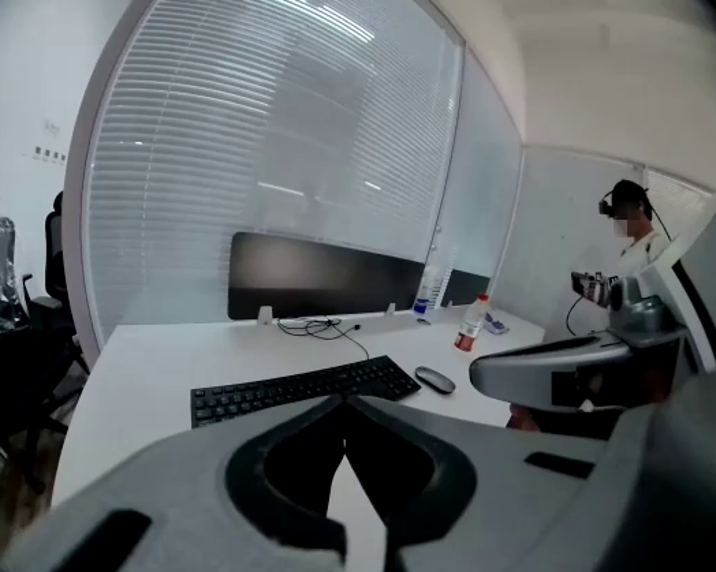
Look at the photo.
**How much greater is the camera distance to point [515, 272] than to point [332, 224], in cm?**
106.1 cm.

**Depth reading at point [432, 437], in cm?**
6.1 cm.

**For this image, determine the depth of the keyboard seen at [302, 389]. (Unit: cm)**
33.4 cm.

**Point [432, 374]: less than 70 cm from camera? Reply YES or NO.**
YES.

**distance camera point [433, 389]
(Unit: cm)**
45.7 cm.

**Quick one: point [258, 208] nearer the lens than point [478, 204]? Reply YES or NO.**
YES.

